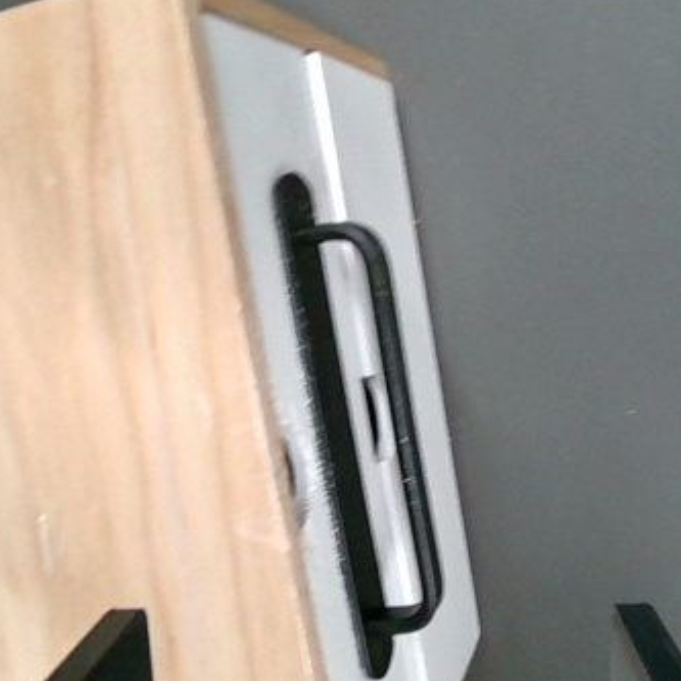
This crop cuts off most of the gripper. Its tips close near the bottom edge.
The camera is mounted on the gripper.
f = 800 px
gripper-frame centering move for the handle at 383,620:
left by 0.4 in, down by 2.3 in
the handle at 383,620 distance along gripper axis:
6.1 in
